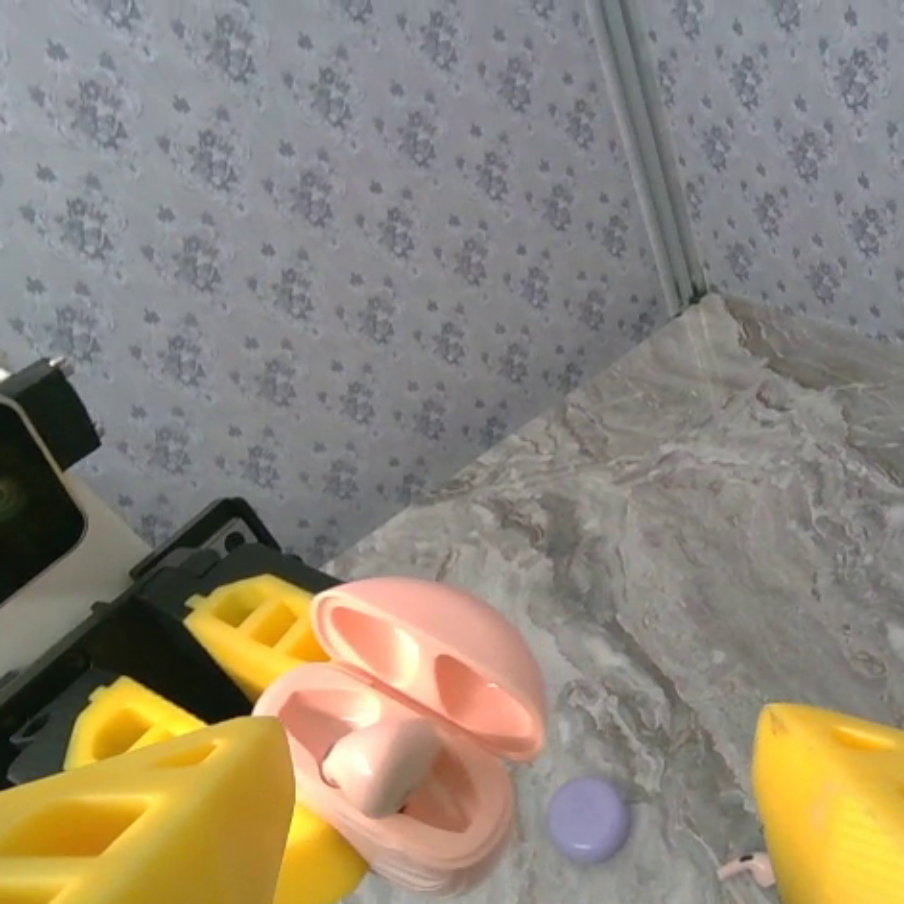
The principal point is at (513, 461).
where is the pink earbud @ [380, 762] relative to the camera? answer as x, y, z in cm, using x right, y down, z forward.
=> (-2.0, 4.5, 11.2)
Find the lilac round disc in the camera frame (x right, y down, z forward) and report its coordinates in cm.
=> (4.6, 21.0, 44.3)
